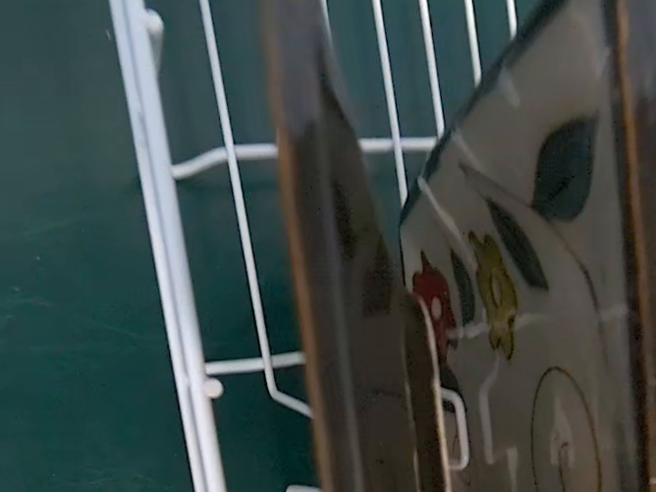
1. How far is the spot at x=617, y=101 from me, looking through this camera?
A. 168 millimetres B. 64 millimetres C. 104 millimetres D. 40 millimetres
C
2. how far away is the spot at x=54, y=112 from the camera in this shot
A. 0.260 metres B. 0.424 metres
A
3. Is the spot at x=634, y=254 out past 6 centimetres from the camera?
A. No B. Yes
B
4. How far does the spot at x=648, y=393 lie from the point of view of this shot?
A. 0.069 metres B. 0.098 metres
B
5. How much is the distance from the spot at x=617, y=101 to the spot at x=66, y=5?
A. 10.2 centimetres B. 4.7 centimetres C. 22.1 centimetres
C
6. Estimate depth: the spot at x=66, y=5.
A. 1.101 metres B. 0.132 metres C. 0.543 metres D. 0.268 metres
D
